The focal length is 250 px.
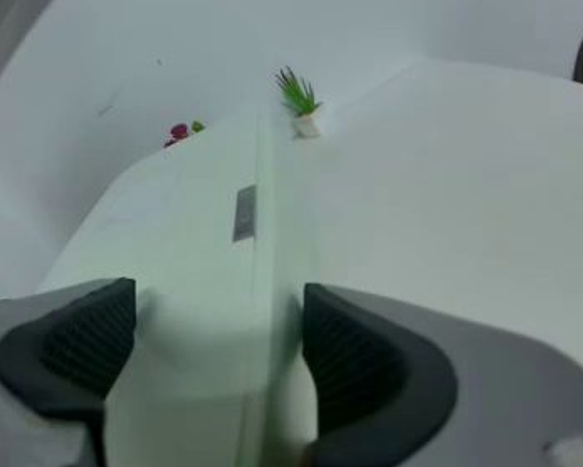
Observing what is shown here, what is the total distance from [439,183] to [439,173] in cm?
1.6

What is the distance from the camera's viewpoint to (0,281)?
1.683 feet

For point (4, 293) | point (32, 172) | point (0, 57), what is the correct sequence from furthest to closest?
point (4, 293) → point (32, 172) → point (0, 57)

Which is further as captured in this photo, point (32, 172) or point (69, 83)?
point (32, 172)

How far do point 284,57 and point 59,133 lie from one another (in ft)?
1.892

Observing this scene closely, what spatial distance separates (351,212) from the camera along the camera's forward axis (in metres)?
0.358

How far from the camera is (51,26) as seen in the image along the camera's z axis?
10.16 inches

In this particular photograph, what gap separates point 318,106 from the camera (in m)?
0.421

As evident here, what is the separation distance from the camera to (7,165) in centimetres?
44.6

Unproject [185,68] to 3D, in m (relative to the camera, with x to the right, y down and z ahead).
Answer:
(-0.191, -0.312, 0.382)

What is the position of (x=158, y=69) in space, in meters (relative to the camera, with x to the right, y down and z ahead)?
(-0.249, -0.314, 0.375)

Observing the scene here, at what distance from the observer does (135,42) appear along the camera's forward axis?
332 millimetres

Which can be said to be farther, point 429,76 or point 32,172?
point 32,172

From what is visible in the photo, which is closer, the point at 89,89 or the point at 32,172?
the point at 89,89

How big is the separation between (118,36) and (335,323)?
58.0cm

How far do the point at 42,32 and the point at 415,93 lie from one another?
80.8 cm

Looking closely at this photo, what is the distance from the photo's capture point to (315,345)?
9.5cm

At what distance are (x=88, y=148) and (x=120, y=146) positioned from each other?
0.097 m

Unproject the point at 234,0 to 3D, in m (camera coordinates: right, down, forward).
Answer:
(-0.076, -0.406, 0.319)

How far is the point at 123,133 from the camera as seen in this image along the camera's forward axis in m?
0.446

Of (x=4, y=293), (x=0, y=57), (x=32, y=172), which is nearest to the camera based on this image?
(x=0, y=57)

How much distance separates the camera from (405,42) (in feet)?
1.323

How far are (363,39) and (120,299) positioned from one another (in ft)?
1.742
